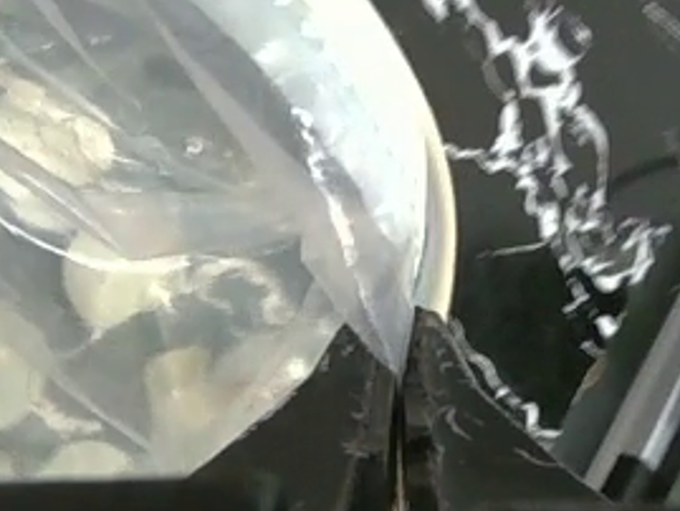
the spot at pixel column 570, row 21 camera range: 34.9 centimetres
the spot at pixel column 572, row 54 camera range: 35.0 centimetres
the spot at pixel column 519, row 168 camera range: 33.5 centimetres
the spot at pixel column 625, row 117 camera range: 36.7 centimetres
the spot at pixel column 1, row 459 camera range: 22.9 centimetres
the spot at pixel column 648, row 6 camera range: 37.5 centimetres
